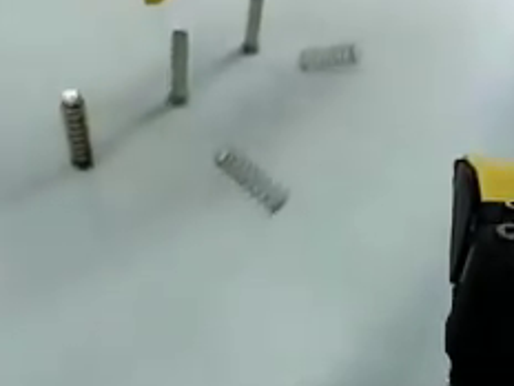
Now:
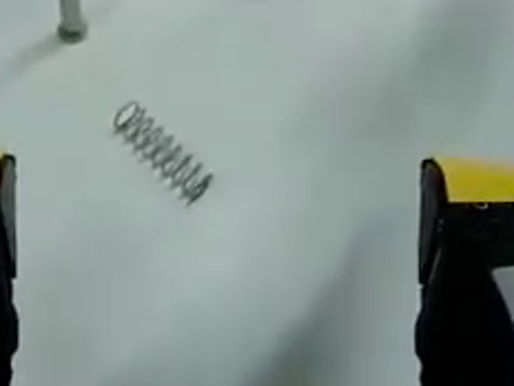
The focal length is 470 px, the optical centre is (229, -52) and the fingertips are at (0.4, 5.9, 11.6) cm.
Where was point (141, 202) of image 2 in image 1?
[235, 218]
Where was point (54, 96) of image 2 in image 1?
[168, 143]
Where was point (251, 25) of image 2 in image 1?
[318, 94]
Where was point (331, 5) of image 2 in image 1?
[383, 78]
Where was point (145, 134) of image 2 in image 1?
[238, 167]
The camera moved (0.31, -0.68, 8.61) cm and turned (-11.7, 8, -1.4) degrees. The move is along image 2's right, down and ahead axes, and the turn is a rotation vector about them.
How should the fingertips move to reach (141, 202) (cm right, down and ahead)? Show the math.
In image 1: (235, 218)
Lens distortion: significant, but it mostly cancels in the depth
With the camera's turn undone = (235, 218) rotated by (11.7, -8, 1.4) degrees = (166, 103)
Disparity in y = 103 - 202 = -99 px
Pixels from centre = 103 - (-52) = 155 px
Depth = (focal length × move down - pixels from centre × move ahead) / disparity = (470 × (-0.68) - 155 × 8.61) / (-99) = (-319.6 - 1334.55) / (-99) = -1654.15 / (-99) = 16.7 cm
Right of the camera ≈ -3.5 cm
Down from the camera ≈ 10.2 cm
Offset = (right, down, depth) - fingertips = (-3.5, 10.2, 16.7) - (0.4, 5.9, 11.6) = (-3.9, 4.3, 5.1) cm
Between the fingers? no
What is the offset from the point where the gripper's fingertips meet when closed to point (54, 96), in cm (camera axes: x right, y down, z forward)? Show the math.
In image 1: (168, 143)
Lens distortion: too large to triangulate
Depth by eye ≈ 21.2 cm
Right of the camera ≈ -8.6 cm
Down from the camera ≈ 7.3 cm
Offset = (right, down, depth) - fingertips = (-8.6, 7.3, 21.2) - (0.4, 5.9, 11.6) = (-9.0, 1.4, 9.6) cm
Between the fingers? no
